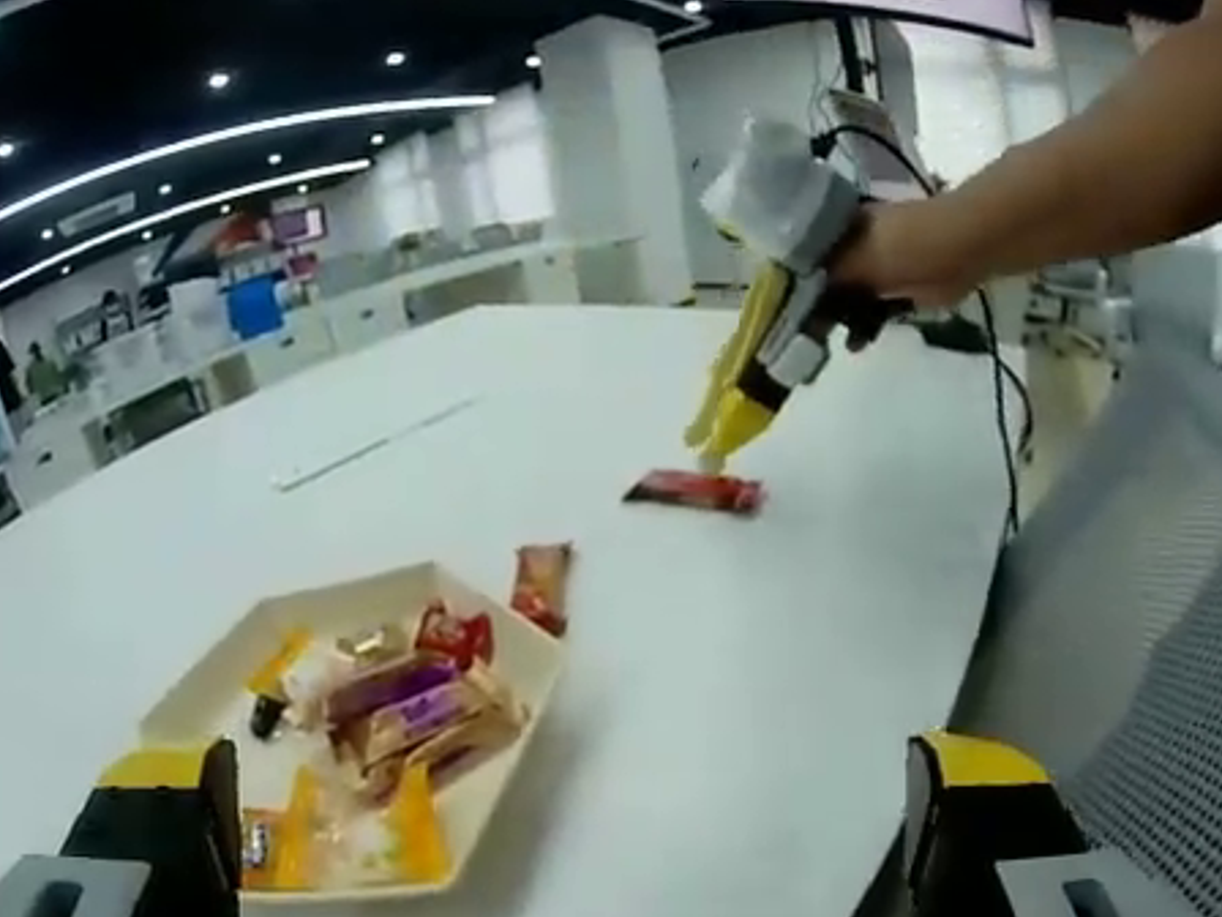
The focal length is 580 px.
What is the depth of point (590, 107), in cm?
364.4
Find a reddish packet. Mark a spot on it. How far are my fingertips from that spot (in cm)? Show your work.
Where the fingertips would meet: pixel (548, 724), depth ≈ 12.4 cm
Reddish packet: pixel (664, 487), depth ≈ 40.2 cm
Forward = object depth - fingertip depth = 40.2 - 12.4 = 27.8 cm
Right of the fingertips ≈ 7.6 cm
Down from the fingertips ≈ -6.1 cm
Distance = √(forward² + right² + down²) = √(27.8² + 7.6² + (-6.1)²) = 29.5 cm
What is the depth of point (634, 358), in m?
0.74
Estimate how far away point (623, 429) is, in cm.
53.3
